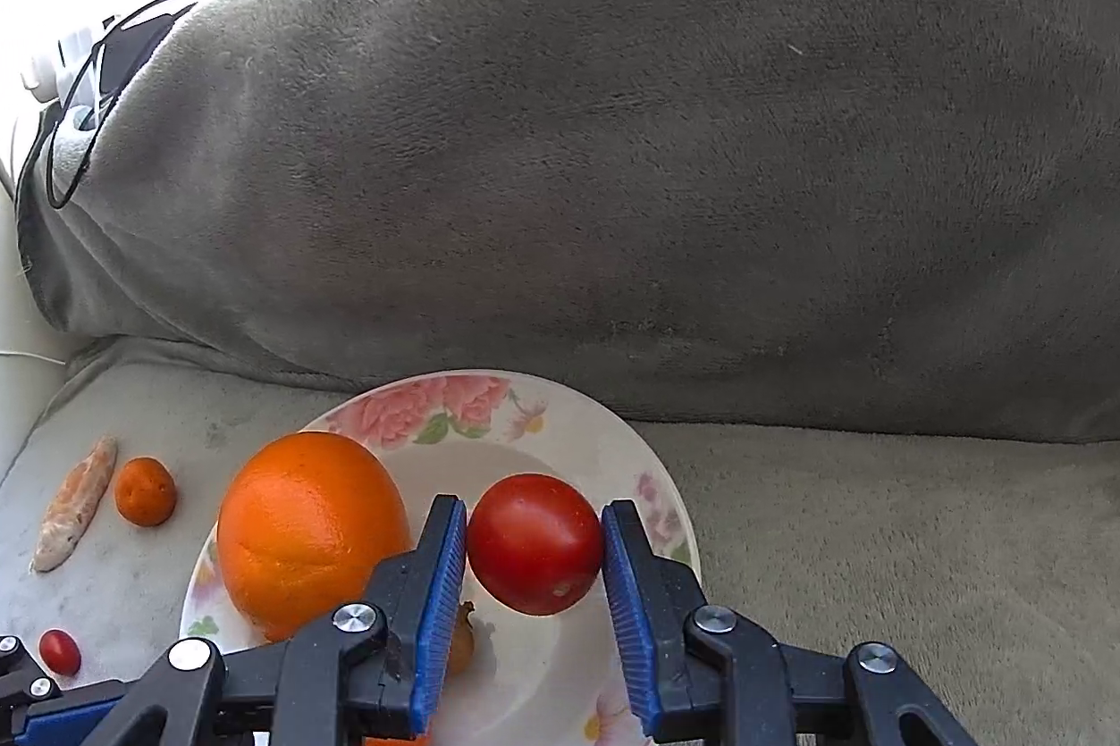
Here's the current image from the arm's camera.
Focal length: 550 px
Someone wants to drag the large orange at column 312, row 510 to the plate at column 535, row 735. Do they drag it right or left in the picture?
Right
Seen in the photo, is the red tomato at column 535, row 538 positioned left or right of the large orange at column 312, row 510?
Right
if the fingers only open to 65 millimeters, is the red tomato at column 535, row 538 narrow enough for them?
Yes
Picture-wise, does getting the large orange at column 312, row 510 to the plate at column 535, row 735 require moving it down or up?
Down
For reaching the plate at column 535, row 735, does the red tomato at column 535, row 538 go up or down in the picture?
Down
